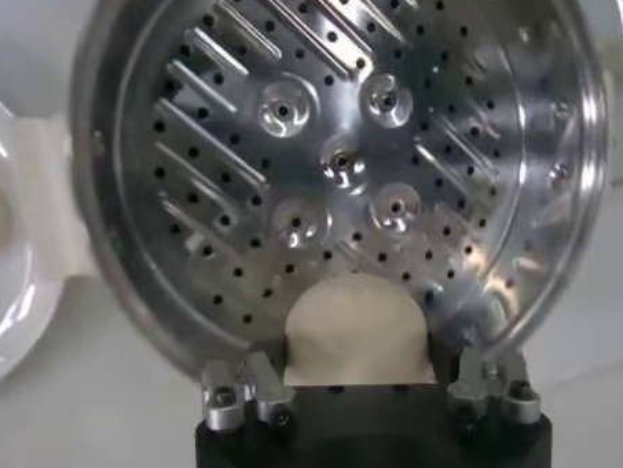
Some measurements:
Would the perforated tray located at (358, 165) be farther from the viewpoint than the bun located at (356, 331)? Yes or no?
yes

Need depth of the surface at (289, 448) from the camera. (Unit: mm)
That's 126 mm.

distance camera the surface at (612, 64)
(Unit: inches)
The depth is 17.8 in.

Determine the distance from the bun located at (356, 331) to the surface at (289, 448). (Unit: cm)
It's about 10.5 cm.

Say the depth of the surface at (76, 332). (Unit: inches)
About 17.6 in from the camera.

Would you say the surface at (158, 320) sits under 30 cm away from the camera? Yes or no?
yes

